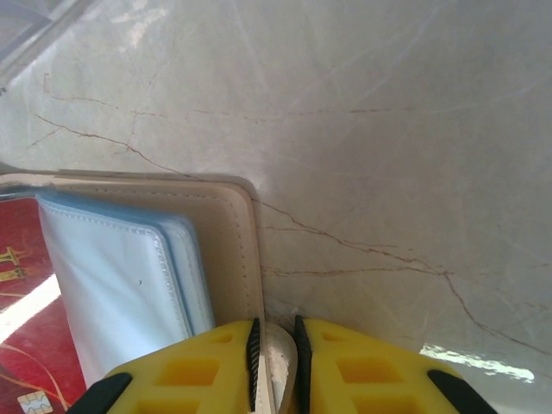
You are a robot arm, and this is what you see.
camera to point (166, 32) distance pls
A rough figure will do. Spell it out.
Sixty-seven millimetres.

camera to the red credit card at (21, 294) distance pls
A rough figure will do. Spell it out.
One hundred eleven millimetres.

camera to point (109, 45) distance pls
A rough figure will do. Spell it out.
Seventy-two millimetres.

camera to point (336, 307) distance pls
A rough figure will do. Spell it out.
Eighty-four millimetres.

camera to point (426, 363) distance pls
A rough figure will do. Spell it out.
Sixty-five millimetres.

camera to point (323, 200) distance pls
A rough figure will do. Spell it out.
Seventy-two millimetres.

How far are point (336, 307) and the red credit card at (21, 294) from each other? A rough figure will do. Spell it out.
One hundred two millimetres.

